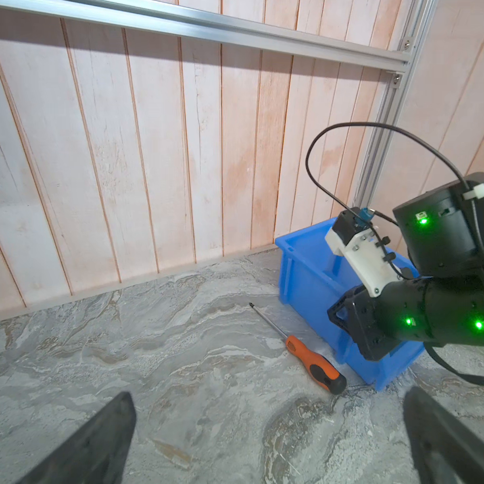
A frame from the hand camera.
Looking at the image, how far left or right of the fingertips is the blue bin located at (318, 276)? Tell me briefly.
Roughly 0.073 m right for the blue bin located at (318, 276).
Where is the screwdriver located at (326, 375) left-right relative to the gripper fingers, and how far? Tell me briefly.
0.077 m right or so.
How much does the wrist need to advance for the fingertips to be even with the blue bin located at (318, 276)? Tell me briefly.
The blue bin located at (318, 276): 0.268 m.
how far do I still have to push forward to be even with the screwdriver located at (326, 375)
Tell me briefly.
0.187 m ahead.
